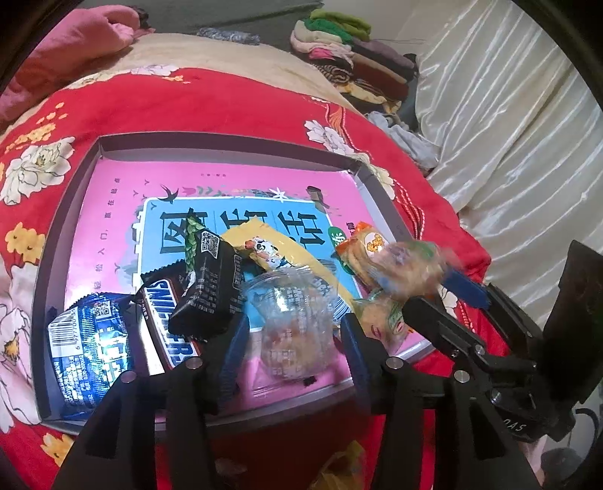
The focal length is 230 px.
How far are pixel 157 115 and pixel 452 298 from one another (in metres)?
0.448

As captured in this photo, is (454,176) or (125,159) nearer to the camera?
(125,159)

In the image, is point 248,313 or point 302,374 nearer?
point 302,374

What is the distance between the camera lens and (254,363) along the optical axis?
0.423 feet

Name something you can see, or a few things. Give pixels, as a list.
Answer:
- clear packet [290,320]

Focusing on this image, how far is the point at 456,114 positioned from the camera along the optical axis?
1.070 m

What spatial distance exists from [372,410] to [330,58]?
167.0 centimetres

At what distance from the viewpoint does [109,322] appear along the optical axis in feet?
0.282

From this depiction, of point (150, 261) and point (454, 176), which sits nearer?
point (150, 261)

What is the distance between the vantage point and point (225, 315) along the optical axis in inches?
4.45

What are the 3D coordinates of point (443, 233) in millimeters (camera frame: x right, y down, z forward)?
(215, -37, 293)

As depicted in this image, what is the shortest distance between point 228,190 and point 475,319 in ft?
1.110

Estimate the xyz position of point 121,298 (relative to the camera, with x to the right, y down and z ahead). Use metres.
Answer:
(-0.095, 0.022, 0.098)

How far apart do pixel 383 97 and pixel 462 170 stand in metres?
0.769

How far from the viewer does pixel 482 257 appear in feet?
0.986

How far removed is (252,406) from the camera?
0.373 feet

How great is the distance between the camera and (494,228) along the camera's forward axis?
105.2cm

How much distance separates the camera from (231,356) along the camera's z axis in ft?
0.279
